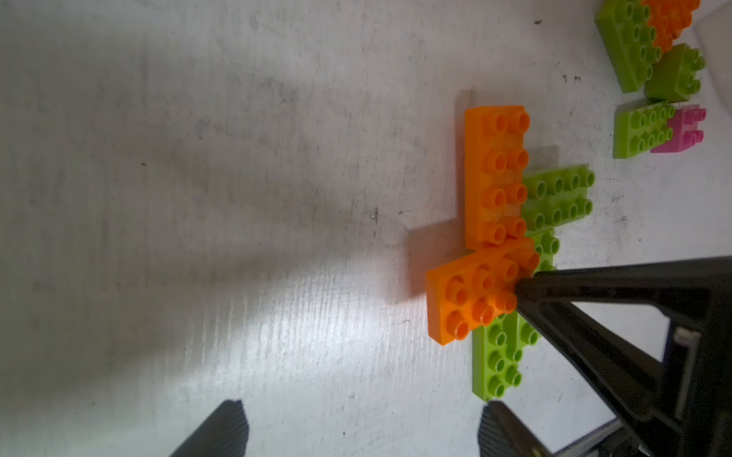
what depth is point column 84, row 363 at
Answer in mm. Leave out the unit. 100
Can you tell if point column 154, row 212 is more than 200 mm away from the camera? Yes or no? no
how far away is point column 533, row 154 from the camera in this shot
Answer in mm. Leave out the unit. 196
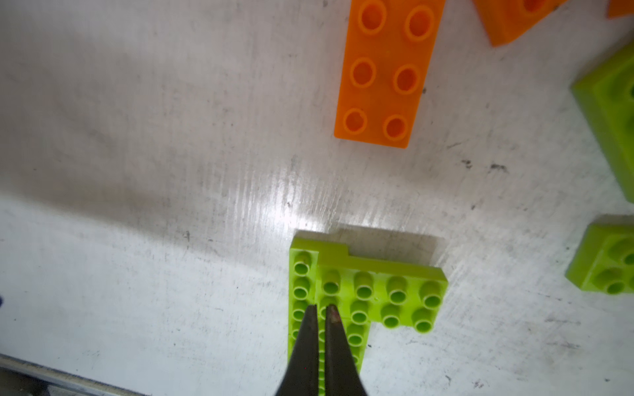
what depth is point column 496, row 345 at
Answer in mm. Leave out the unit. 150
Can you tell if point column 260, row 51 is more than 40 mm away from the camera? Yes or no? yes
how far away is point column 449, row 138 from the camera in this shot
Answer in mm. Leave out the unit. 105
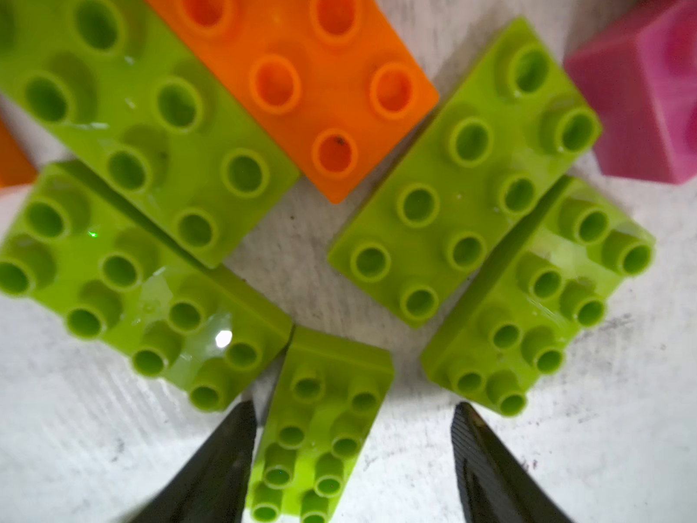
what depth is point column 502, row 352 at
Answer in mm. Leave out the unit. 85
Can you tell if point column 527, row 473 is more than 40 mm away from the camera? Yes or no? yes
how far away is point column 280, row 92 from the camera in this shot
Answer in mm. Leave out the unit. 61
